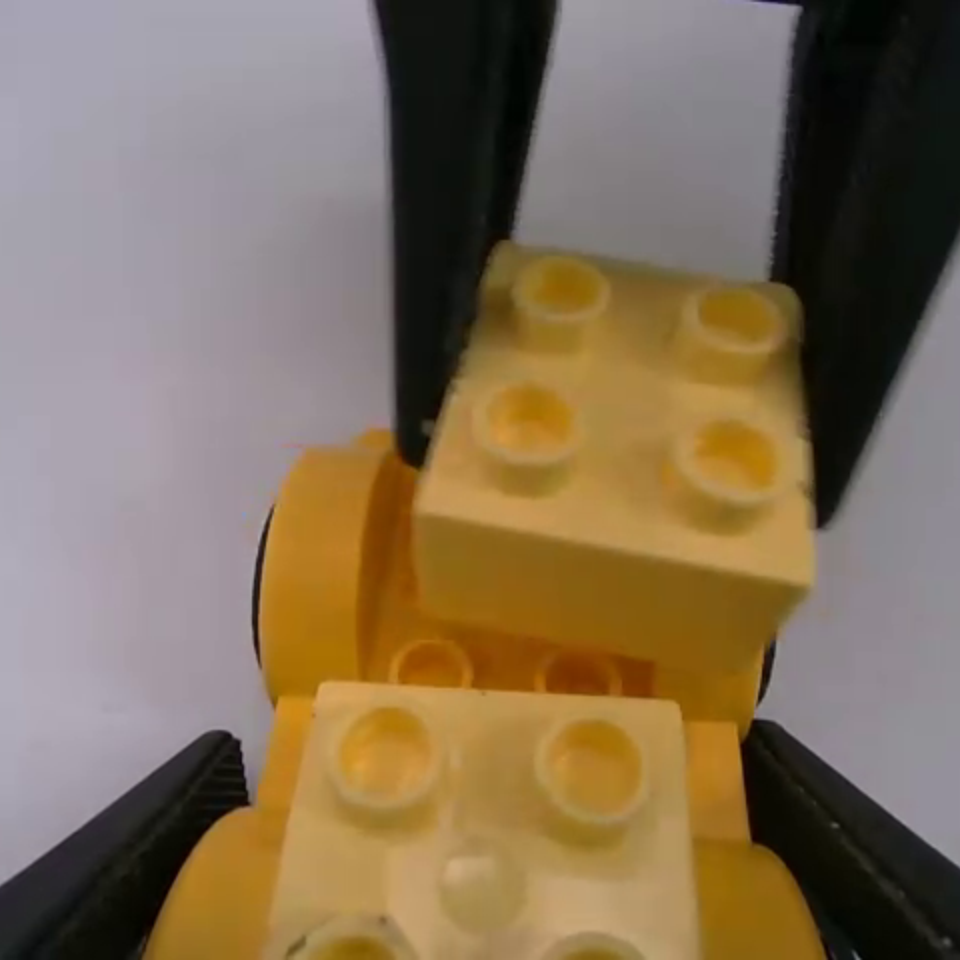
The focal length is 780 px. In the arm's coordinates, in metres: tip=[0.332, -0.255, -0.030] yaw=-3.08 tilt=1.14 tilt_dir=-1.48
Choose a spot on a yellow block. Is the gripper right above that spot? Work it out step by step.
Yellow block: at (615, 505)
Where the gripper would land: (487, 770)
Error right in the image ≈ 0.013 m
Error up in the image ≈ 0.006 m
Image right, in the arm's axes = (cos(yaw), sin(yaw)) = (cos(-3.08), sin(-3.08)) = (-0.998, -0.062)
Image up, in the arm's axes = (-sin(yaw), cos(yaw)) = (0.062, -0.998)
Move = error right × image right + error up × image up = 0.013 × (-0.998, -0.062) + 0.006 × (0.062, -0.998) = (-0.013, -0.007) m
New position = tip + move = (0.332, -0.255) + (-0.013, -0.007) = (0.319, -0.262) m
Length of the move = √((-0.013)² + (-0.007)²) = 0.015 m
Lined up (within 0.02 m)? 0.015 < 0.02, so yes
